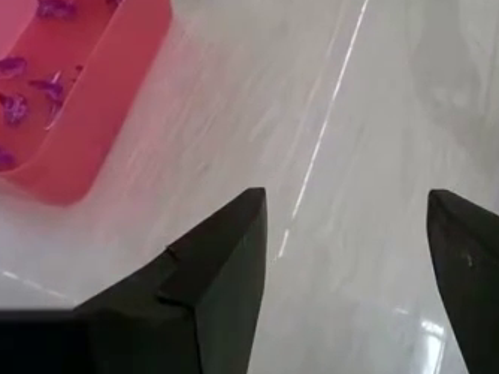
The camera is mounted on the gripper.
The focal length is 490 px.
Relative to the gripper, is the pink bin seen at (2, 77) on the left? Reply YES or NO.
YES.

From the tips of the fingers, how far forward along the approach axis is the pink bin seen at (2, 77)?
~0.230 metres.

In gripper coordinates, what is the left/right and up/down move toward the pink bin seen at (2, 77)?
Left: 0.223 metres, down: 0.027 metres.

